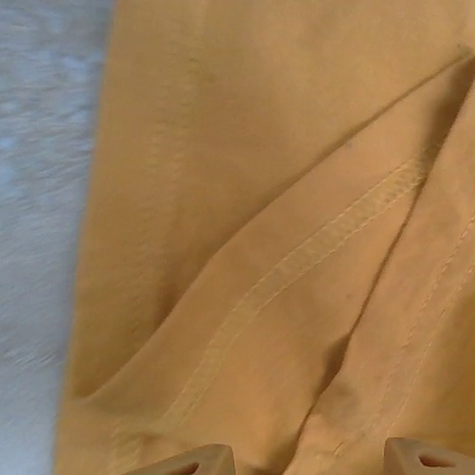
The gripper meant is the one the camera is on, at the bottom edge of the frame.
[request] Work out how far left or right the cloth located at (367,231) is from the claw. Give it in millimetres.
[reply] 18 millimetres right.
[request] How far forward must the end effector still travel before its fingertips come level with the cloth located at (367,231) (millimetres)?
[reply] ~65 millimetres.
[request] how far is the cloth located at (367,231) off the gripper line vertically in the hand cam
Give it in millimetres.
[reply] 25 millimetres up.
